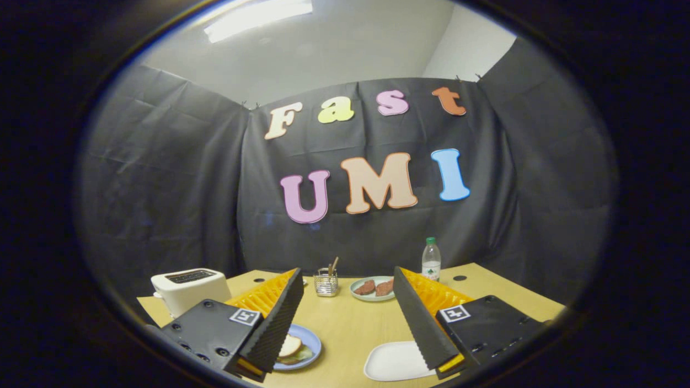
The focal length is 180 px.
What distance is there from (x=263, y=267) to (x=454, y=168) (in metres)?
1.319

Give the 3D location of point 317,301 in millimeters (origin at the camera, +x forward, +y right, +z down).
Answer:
(517, -98, 426)

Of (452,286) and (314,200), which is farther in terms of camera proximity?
(314,200)

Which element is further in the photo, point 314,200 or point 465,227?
point 314,200

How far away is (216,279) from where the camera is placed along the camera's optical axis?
337 mm

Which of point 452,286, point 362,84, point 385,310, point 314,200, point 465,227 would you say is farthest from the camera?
point 362,84

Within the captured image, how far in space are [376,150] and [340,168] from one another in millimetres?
233

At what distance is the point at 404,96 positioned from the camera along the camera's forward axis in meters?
1.023

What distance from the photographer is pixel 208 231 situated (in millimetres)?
816

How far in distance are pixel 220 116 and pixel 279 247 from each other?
1156 mm

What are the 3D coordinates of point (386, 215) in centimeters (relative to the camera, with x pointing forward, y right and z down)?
(90.1, 21.4, 12.4)

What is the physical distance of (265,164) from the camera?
1.135 m

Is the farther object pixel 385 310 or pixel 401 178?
pixel 401 178

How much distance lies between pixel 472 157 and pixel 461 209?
36.2cm

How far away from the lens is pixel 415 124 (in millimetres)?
965

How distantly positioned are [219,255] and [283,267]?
41.9 cm

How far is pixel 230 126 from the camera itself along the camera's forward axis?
1.092 metres

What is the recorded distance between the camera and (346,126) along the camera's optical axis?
3.496ft

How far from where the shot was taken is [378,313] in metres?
0.403

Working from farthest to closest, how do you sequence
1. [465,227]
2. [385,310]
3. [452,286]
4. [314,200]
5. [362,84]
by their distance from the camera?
1. [362,84]
2. [314,200]
3. [465,227]
4. [452,286]
5. [385,310]

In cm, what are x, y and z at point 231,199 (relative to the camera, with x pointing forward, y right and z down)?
(105.5, -76.5, 3.3)

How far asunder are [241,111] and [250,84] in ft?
1.341

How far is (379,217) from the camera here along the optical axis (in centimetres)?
90.7
